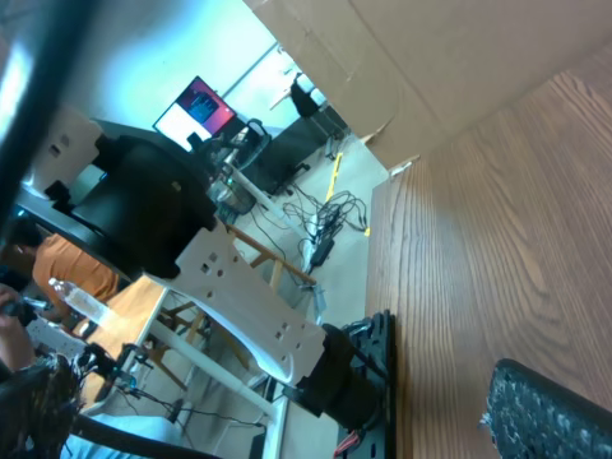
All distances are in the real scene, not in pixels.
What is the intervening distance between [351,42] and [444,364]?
60.0 cm

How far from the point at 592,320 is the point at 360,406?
25.2 cm

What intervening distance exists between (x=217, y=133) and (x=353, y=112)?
232.9cm

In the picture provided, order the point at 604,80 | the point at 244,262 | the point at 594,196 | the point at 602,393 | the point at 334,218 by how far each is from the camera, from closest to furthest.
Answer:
the point at 244,262
the point at 602,393
the point at 594,196
the point at 604,80
the point at 334,218

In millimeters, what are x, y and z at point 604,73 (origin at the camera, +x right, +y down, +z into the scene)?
(476, -249, 671)

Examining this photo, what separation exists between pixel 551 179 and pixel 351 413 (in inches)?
16.77

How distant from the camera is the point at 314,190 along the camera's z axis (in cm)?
396.4

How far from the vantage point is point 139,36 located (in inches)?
167.42

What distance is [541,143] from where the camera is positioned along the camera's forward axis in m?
0.662

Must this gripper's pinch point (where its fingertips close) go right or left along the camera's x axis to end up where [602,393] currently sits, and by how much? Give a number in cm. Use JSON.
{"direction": "right", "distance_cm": 26.4}

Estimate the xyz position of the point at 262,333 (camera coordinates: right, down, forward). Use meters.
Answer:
(-0.039, 0.092, 0.366)

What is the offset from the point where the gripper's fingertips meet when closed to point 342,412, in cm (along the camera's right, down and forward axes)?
(4.3, 16.7, 36.0)

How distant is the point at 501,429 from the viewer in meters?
0.092

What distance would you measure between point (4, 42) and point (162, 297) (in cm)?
152.8

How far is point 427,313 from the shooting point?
0.584 m

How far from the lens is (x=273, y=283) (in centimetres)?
246.7

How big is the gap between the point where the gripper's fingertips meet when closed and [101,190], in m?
0.228

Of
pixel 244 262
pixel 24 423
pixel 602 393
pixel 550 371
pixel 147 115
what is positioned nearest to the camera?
pixel 24 423

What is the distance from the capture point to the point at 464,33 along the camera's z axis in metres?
0.755

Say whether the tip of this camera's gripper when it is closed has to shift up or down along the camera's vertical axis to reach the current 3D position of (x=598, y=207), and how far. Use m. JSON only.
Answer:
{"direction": "up", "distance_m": 0.061}

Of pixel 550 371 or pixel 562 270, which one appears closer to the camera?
pixel 550 371

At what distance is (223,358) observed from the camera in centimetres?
276.4

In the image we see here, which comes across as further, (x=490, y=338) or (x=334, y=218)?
(x=334, y=218)

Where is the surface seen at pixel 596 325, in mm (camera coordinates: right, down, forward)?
(285, 95, 415)

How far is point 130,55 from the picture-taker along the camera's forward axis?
432.8 cm

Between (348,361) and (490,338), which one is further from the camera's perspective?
(490,338)

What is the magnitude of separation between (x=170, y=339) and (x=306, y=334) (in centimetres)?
159.3
